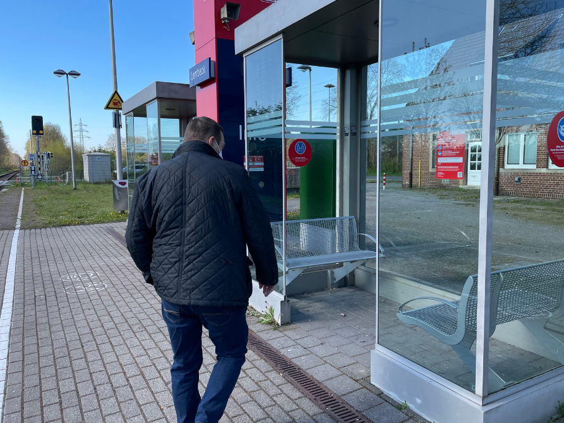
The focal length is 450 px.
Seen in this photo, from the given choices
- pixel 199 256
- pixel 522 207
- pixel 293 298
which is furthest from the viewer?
pixel 293 298

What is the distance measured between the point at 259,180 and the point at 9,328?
3141 millimetres

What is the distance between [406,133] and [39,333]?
13.4 ft

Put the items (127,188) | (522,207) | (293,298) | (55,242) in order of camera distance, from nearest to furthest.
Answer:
(522,207)
(293,298)
(55,242)
(127,188)

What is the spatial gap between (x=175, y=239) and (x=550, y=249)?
8.41ft

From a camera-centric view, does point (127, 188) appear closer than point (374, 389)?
No

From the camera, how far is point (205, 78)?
6572mm

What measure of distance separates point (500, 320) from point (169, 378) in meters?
2.45

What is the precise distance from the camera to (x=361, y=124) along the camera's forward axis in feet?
18.7

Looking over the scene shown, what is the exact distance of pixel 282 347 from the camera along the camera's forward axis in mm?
4102

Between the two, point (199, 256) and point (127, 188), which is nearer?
point (199, 256)

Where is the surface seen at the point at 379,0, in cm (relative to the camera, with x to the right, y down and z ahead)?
(75, -163, 349)

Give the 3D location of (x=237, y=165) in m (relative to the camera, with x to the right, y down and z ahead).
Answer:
(-0.25, -0.25, 2.47)

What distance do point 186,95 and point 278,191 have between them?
4848 mm

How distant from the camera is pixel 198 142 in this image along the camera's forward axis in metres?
2.53

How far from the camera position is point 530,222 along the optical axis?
3.07 meters

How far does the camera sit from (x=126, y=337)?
443 centimetres

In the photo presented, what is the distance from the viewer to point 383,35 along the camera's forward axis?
3.19 m

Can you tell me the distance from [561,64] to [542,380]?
200cm

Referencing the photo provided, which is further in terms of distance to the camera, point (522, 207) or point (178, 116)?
point (178, 116)

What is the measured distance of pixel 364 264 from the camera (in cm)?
594

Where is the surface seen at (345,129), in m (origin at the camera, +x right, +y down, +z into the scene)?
(0.81, -1.05, 5.75)

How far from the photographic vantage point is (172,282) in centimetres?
239
